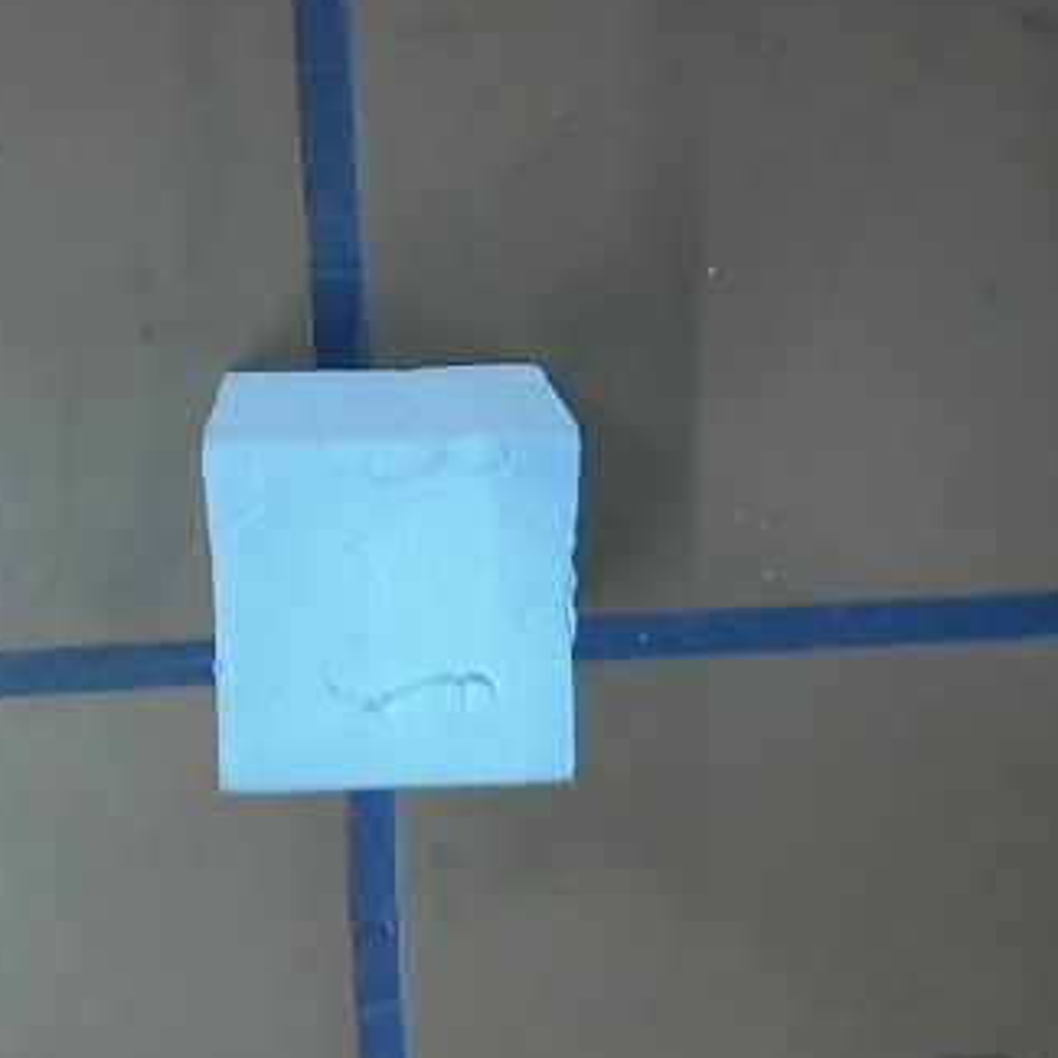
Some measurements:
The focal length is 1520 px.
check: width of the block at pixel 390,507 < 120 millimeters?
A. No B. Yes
B
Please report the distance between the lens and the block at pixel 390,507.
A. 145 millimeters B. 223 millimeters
B
